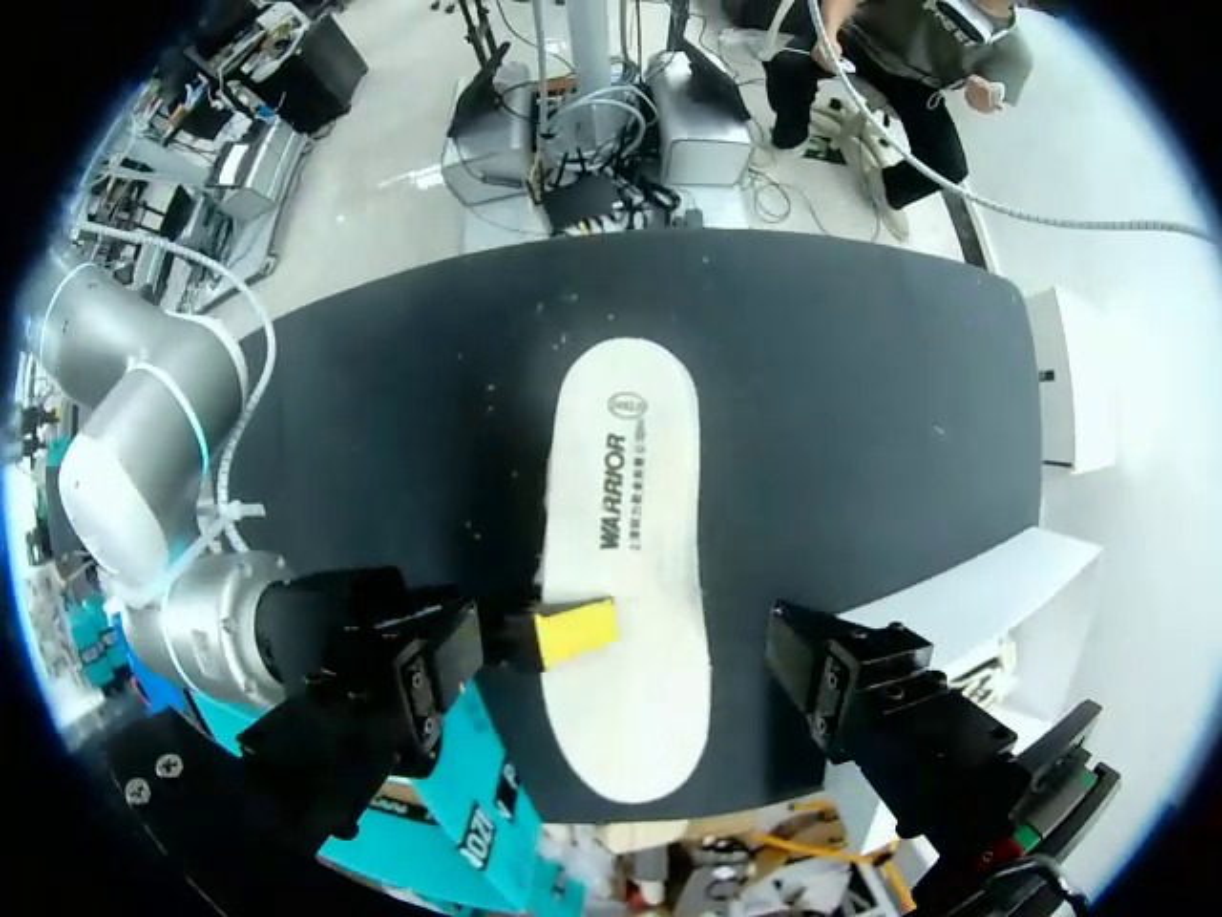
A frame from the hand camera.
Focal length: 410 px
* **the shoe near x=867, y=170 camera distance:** 95.0 cm
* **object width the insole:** 7.1 cm
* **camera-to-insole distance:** 17.6 cm
